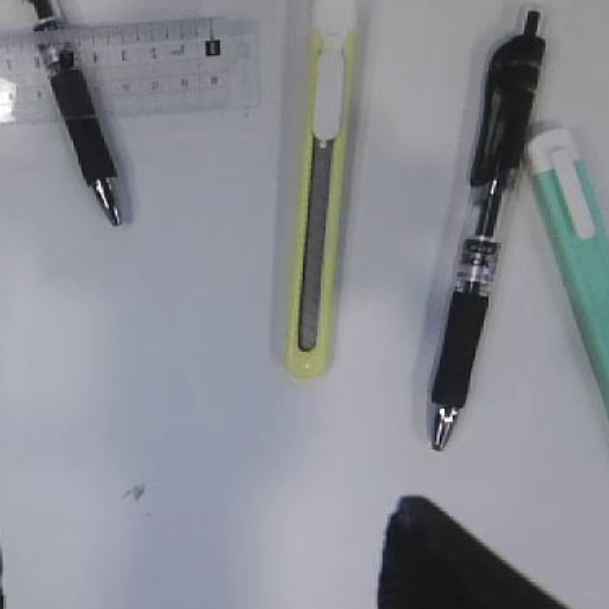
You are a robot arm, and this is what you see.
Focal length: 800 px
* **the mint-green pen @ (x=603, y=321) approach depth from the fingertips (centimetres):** 13.8
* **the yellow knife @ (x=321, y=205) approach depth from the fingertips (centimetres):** 16.4
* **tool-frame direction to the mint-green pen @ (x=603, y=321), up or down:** down
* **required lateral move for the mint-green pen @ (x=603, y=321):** right
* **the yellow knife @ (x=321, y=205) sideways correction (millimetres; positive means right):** 49
